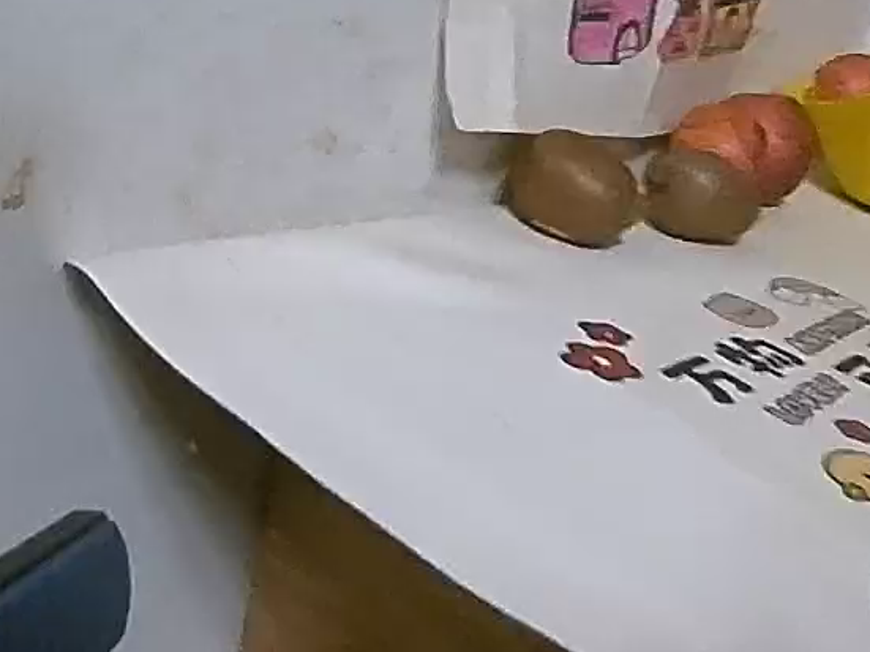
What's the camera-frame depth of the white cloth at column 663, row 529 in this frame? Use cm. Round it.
34 cm.
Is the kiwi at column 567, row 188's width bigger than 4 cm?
Yes.
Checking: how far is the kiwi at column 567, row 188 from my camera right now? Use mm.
556 mm.
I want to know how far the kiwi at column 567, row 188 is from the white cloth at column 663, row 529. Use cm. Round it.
24 cm.
